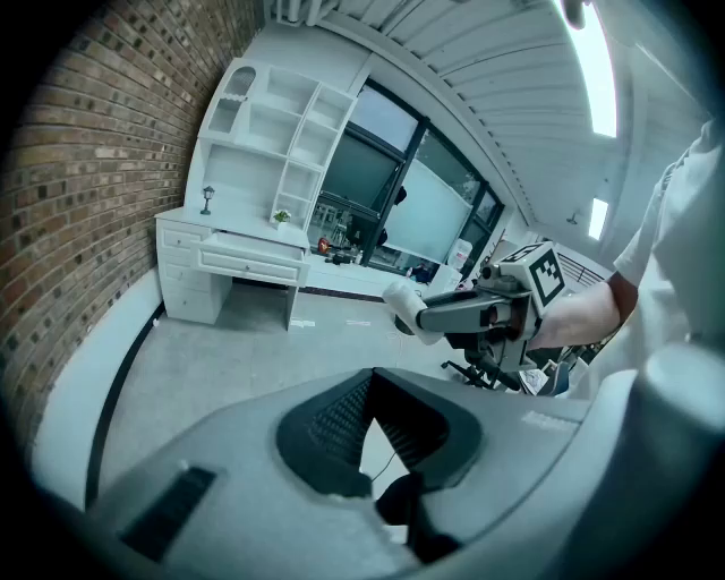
Q: Range to point (250,314)?
A. 1.3m
B. 2.9m
C. 6.4m
A: A. 1.3m
Q: Range to point (227,276)?
A. 0.6m
B. 0.3m
C. 1.3m
A: C. 1.3m
Q: Range to point (457,147)?
A. 0.6m
B. 1.1m
C. 3.4m
D. 1.9m
A: D. 1.9m
Q: Range to point (373,227)?
A. 0.7m
B. 2.2m
C. 1.3m
A: B. 2.2m
